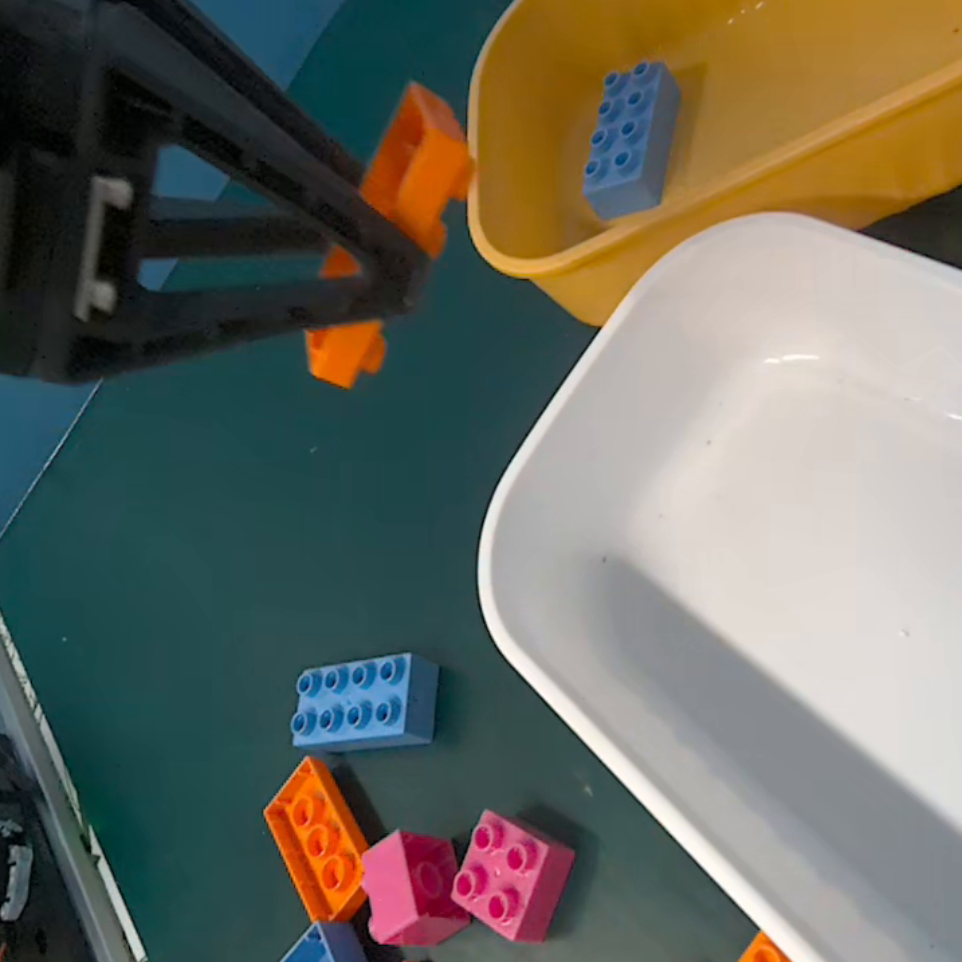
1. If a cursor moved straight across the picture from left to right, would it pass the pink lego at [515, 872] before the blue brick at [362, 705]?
no
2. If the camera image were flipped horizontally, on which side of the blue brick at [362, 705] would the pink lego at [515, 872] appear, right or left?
left
